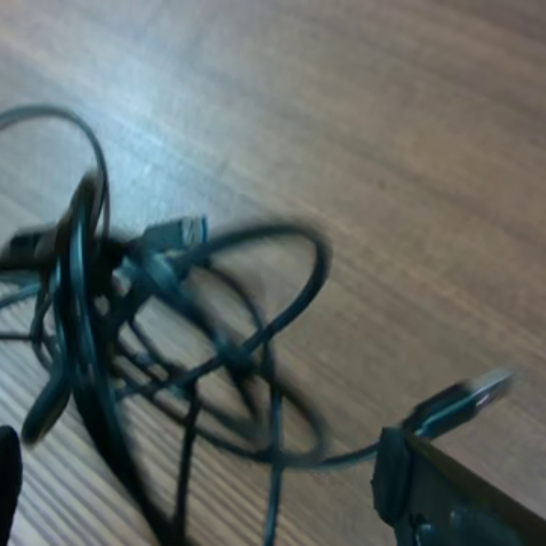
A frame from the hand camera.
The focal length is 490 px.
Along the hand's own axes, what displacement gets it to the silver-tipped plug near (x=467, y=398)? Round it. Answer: 12 centimeters right, 8 centimeters down, 12 centimeters forward.
